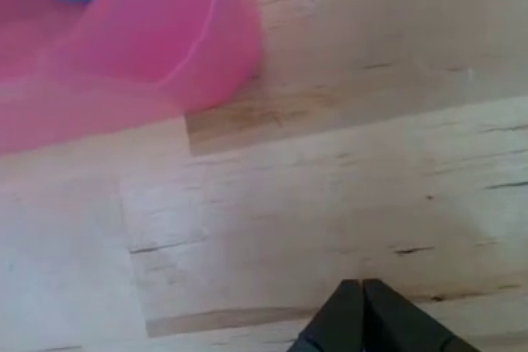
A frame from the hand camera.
(1) How far forward of the tool tip is the pink tray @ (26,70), along the tool axis?
A. 0.8 cm B. 3.0 cm C. 1.6 cm D. 0.4 cm
Solution: B. 3.0 cm
(2) how much to nudge the hand left or right for the pink tray
A. 9.4 cm to the left B. 9.4 cm to the right
Solution: A. 9.4 cm to the left
(3) What vertical correction in the tool frame aligns the tool tip with the pink tray?
A. 5.2 cm down B. 5.2 cm up
Solution: B. 5.2 cm up
